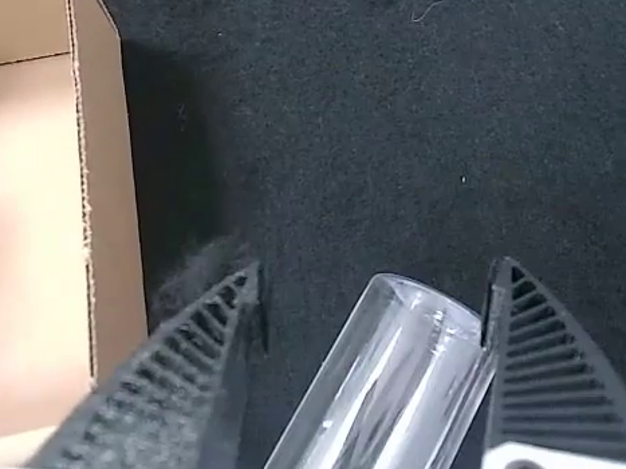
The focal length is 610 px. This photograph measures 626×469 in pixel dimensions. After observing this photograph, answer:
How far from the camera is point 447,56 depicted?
222 mm

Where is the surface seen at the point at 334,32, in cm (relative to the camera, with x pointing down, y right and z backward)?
(-7.8, 0.8, -23.0)

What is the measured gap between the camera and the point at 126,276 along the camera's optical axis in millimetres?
189

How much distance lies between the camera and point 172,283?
0.207 metres

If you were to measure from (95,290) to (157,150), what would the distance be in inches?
3.00

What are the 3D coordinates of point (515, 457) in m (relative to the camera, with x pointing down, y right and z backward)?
(0.031, 0.028, -0.084)

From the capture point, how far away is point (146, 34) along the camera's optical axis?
0.778 ft

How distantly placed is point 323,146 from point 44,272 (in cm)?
10.5

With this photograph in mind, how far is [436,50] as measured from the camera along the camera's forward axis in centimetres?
22.3

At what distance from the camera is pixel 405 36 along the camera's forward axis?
0.743 feet

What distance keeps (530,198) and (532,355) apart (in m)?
0.107

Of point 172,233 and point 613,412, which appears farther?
point 172,233

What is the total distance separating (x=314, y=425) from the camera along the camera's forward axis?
0.588 ft

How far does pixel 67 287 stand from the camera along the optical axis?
21.0cm

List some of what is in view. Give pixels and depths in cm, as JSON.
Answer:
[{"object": "cardboard box", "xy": [98, 157], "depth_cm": 18.2}]

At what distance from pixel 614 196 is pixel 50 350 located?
0.194 meters

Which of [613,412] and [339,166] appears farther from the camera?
[339,166]
